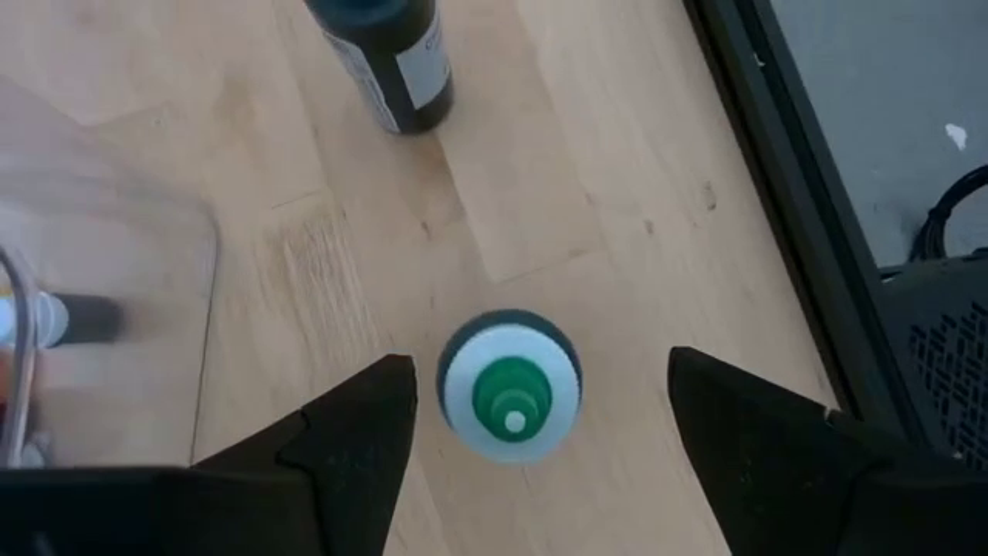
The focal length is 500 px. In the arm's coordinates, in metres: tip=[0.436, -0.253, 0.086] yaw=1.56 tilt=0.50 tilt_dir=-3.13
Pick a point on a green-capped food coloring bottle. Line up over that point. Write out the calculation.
Green-capped food coloring bottle: pixel (513, 391)
Going straight down, the gripper lands at: (543, 364)
Gap right in the image ~ -0.007 m
Gap up in the image ~ -0.005 m
Image right, in the arm's axes = (cos(yaw), sin(yaw)) = (cos(1.56), sin(1.56)) = (0.011, 1.000)
Image up, in the arm's axes = (-sin(yaw), cos(yaw)) = (-1.000, 0.011)
Move = gap right * image right + gap up * image up = -0.007 * (0.011, 1.000) + (-0.005) * (-1.000, 0.011) = (0.005, -0.007) m
New position = tip + move = (0.436, -0.253) + (0.005, -0.007) = (0.441, -0.260) m
Distance to move = sqrt(0.005**2 + (-0.007)**2) = 0.009 m
Lined up before the move (within 0.02 m)? 0.009 < 0.02, so yes
